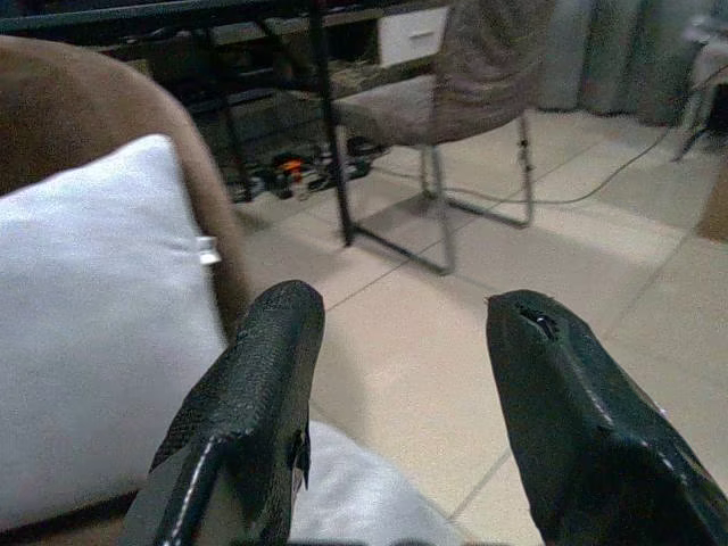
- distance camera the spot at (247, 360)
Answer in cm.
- about 7 cm
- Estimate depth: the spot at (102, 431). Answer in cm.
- about 30 cm
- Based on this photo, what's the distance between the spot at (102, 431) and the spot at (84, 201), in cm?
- about 16 cm
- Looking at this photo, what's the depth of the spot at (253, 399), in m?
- about 0.06 m
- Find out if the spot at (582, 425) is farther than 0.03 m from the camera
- yes
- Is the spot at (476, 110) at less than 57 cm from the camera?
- no
